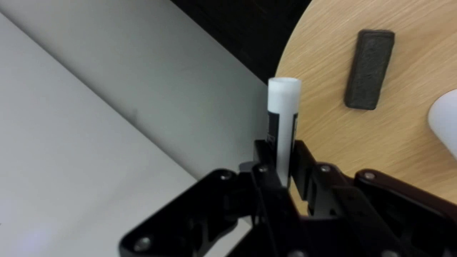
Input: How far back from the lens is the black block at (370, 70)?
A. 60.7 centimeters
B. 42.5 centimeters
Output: B
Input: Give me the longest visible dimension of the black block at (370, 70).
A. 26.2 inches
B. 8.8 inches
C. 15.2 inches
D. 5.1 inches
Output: D
